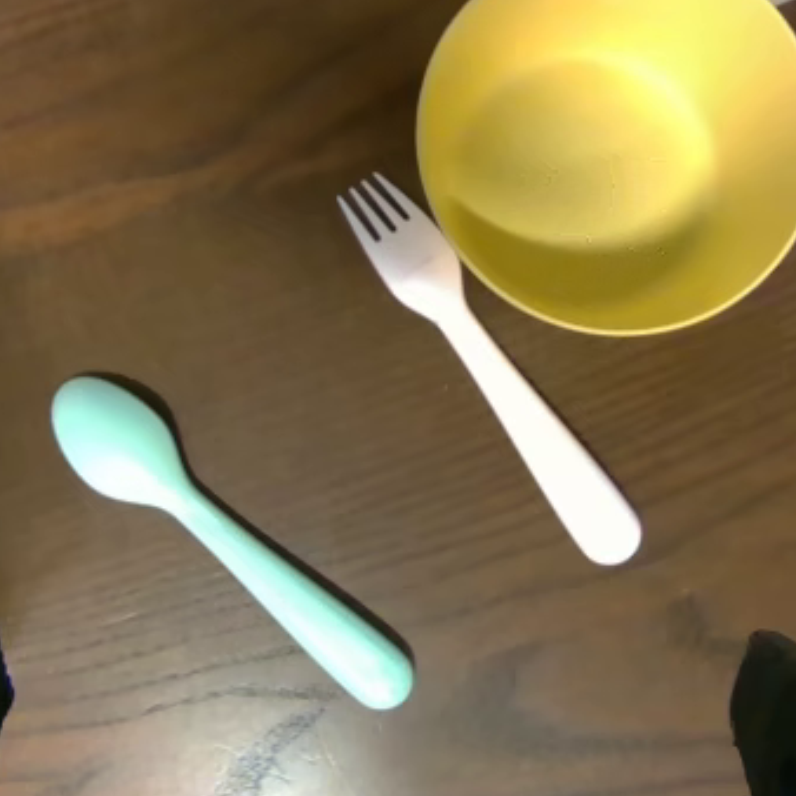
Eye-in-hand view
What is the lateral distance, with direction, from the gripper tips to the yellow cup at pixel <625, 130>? Estimate: 0.092 m right.
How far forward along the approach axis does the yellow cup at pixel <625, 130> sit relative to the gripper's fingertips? About 0.212 m.
